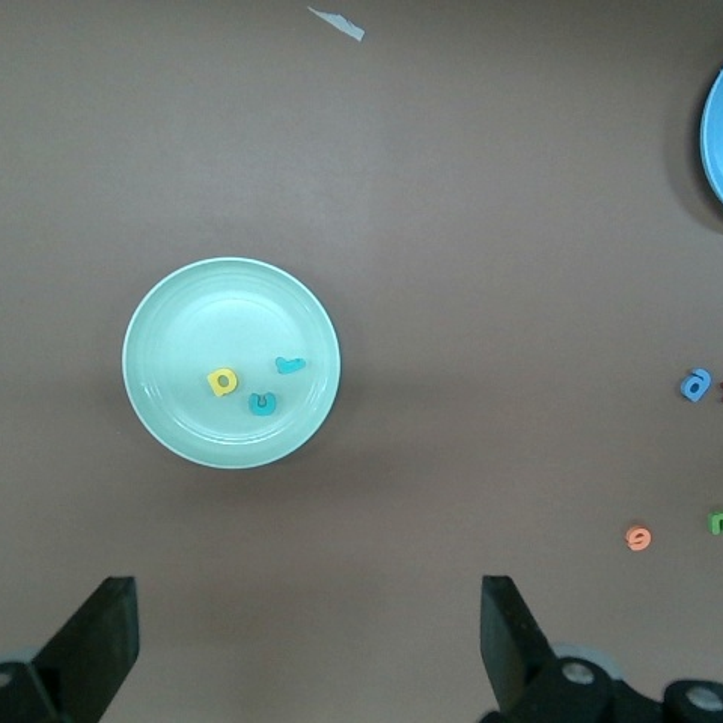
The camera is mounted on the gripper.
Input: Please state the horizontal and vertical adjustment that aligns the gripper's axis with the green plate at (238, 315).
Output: It's 9 cm to the left and 8 cm up in the gripper's frame.
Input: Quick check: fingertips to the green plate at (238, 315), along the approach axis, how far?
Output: 40 cm ahead.
